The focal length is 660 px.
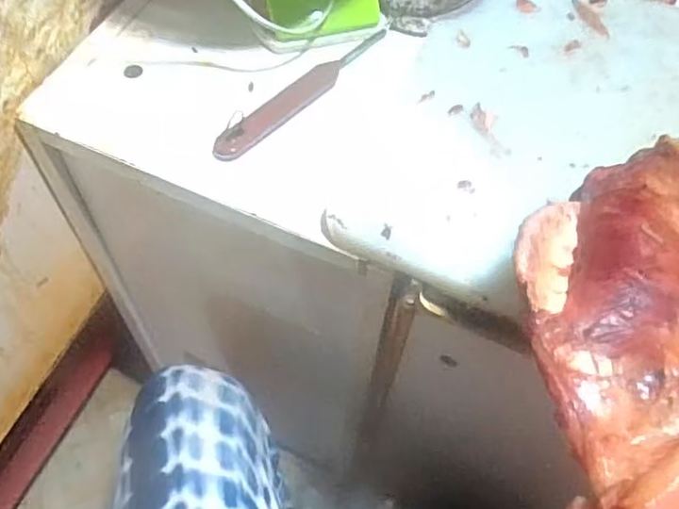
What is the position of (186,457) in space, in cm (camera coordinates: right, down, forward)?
(-11.1, 14.7, 47.8)

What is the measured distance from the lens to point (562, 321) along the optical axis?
0.275m

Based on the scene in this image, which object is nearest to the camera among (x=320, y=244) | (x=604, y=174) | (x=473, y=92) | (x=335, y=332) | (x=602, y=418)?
(x=602, y=418)

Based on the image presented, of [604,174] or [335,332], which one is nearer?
[604,174]

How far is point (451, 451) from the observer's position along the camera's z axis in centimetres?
64.8

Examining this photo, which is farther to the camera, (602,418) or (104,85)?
(104,85)

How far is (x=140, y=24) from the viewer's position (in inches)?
21.38

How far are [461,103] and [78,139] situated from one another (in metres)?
0.276

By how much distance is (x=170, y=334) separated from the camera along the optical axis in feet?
2.615

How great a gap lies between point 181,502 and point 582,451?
29.4 centimetres

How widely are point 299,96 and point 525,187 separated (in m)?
0.182

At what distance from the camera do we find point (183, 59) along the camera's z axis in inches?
20.73

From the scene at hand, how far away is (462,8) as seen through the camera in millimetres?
537

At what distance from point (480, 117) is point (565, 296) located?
21.5 cm

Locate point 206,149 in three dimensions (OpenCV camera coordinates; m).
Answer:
(-0.096, -0.076, 0.474)

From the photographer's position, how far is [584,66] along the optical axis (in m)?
0.506

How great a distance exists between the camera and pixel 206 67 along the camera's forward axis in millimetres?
524

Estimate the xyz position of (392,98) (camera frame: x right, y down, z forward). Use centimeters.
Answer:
(3.9, -11.4, 48.3)

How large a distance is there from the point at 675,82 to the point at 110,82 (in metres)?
0.432

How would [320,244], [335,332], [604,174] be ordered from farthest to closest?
[335,332] → [320,244] → [604,174]

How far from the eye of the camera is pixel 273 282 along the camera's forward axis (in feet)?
1.734

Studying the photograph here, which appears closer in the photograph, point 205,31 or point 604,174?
point 604,174

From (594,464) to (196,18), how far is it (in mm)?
458
